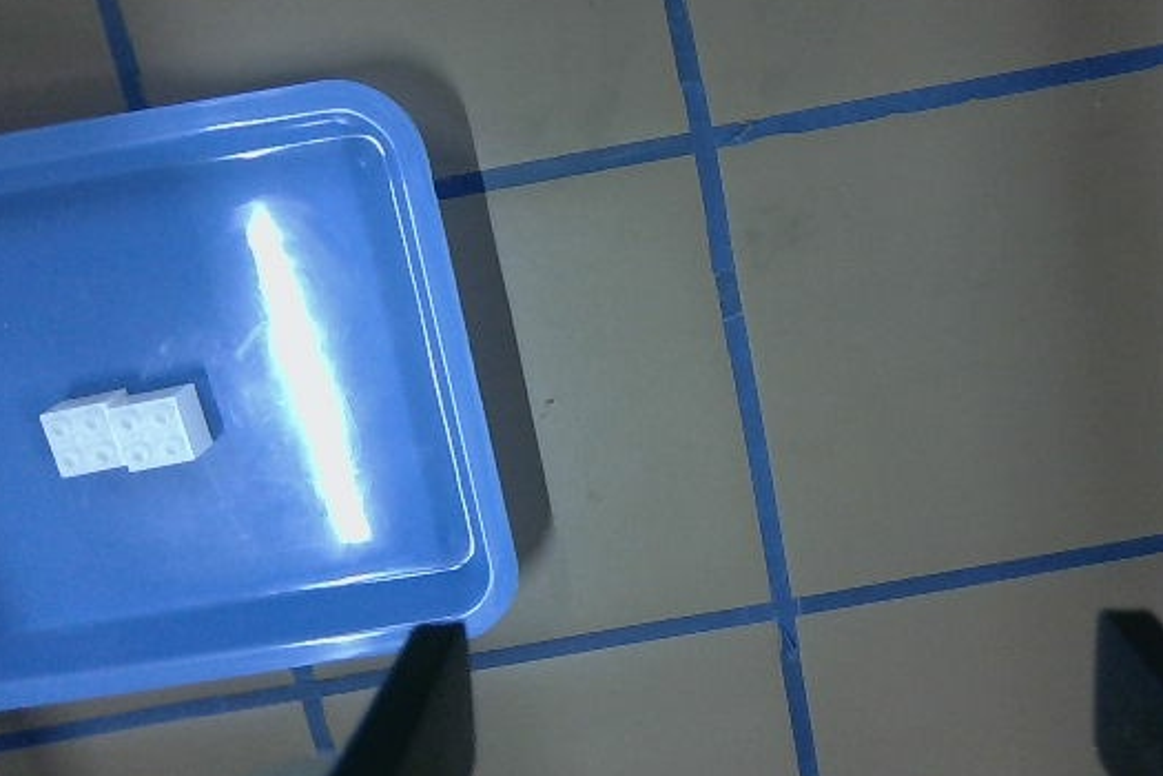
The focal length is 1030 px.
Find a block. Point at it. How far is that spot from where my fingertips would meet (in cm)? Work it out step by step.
Where the fingertips would meet: pixel (775, 639), depth ~ 16.0 cm
Block: pixel (78, 424), depth ~ 47.0 cm
Forward = object depth - fingertip depth = 47.0 - 16.0 = 31.0 cm
Right of the fingertips ~ -29.6 cm
Down from the fingertips ~ 1.4 cm
Straight-line distance = sqrt(forward**2 + right**2 + down**2) = sqrt(31.0**2 + (-29.6)**2 + 1.4**2) = 42.9 cm
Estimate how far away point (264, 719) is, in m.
0.530
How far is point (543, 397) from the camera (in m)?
0.493
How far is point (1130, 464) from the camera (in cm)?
50.8
